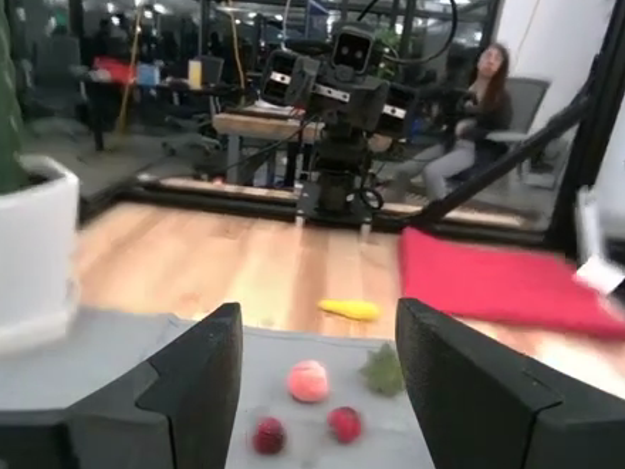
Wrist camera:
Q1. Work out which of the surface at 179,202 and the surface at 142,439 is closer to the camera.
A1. the surface at 142,439

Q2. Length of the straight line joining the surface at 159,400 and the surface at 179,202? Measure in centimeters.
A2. 75.2 centimetres

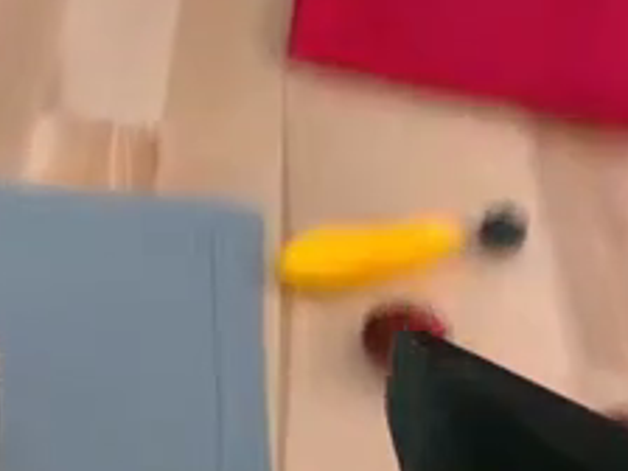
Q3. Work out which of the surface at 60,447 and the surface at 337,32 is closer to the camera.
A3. the surface at 60,447

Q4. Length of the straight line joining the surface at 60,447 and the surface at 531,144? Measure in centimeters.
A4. 21.3 centimetres

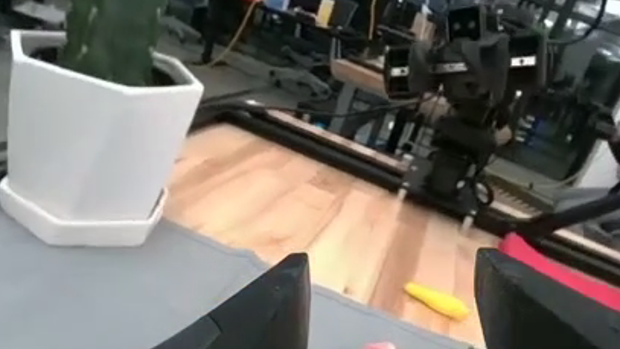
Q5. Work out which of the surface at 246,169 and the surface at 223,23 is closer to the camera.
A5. the surface at 246,169

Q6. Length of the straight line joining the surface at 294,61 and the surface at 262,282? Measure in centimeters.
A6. 454.5 centimetres

